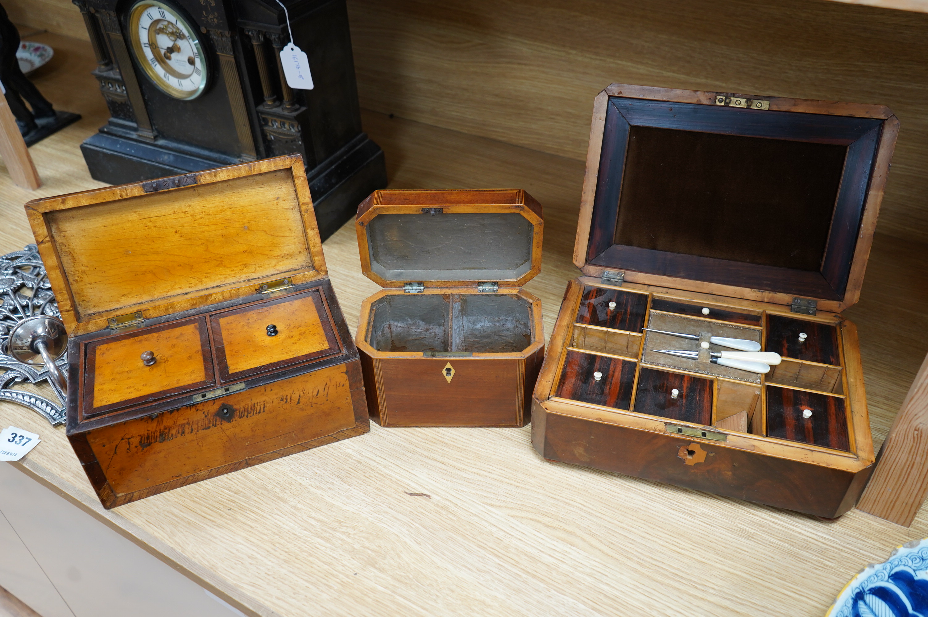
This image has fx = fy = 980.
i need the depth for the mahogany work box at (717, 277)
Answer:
934 millimeters.
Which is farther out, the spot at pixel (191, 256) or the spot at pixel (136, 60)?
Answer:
The spot at pixel (136, 60).
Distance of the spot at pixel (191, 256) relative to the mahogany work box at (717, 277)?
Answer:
498 millimeters.
